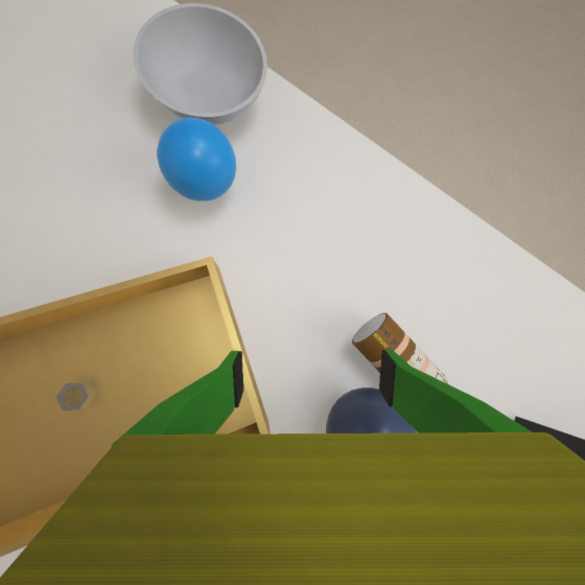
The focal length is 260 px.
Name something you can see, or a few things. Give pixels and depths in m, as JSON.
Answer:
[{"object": "bowl", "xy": [201, 62], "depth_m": 0.211}, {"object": "battery", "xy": [392, 338], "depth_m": 0.171}, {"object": "nut", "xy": [68, 395], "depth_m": 0.165}, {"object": "tray", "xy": [125, 372], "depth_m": 0.175}, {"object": "ball", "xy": [196, 159], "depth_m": 0.155}]

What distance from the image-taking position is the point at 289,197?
210mm

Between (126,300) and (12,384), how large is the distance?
85 millimetres

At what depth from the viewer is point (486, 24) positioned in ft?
4.248

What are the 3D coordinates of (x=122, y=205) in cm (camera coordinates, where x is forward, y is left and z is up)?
(19.2, 12.6, 6.5)

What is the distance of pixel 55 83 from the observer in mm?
198

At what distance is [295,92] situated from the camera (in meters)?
0.224

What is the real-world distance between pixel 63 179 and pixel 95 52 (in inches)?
4.29

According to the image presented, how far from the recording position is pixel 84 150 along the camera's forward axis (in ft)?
0.637

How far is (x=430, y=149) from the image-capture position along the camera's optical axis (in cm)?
115.3

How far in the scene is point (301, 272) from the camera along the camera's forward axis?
8.00 inches

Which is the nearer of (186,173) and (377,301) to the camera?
(186,173)

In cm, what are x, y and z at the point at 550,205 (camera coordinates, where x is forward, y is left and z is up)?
(119.7, -118.9, 40.3)

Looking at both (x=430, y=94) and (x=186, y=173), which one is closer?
(x=186, y=173)

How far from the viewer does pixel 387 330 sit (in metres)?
0.172

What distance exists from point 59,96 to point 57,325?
174 mm

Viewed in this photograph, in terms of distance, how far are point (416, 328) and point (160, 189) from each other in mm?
228
